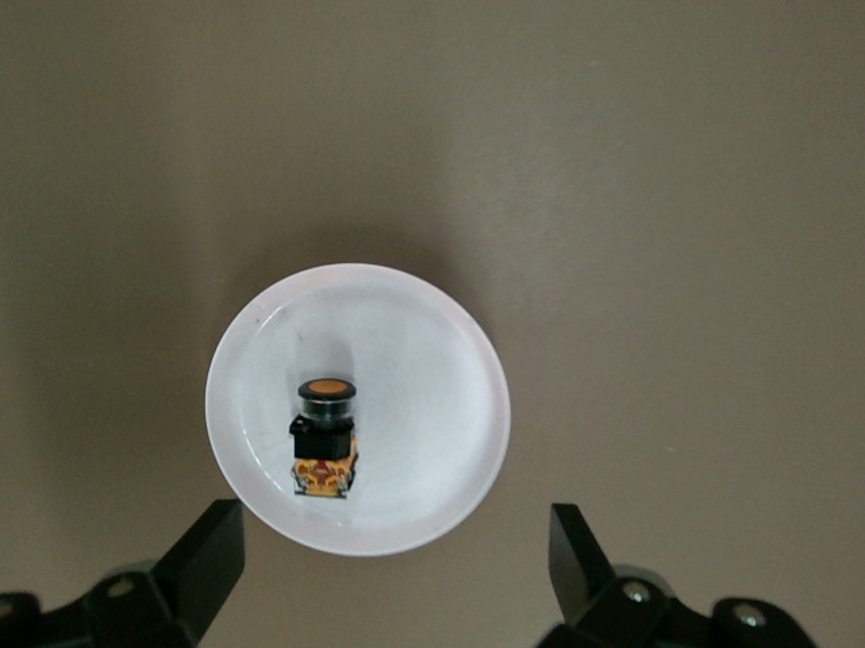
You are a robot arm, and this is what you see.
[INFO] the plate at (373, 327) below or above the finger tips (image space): above
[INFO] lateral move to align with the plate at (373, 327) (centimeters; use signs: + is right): -2.5
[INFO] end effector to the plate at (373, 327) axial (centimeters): 16.0
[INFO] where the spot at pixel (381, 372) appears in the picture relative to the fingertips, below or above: above
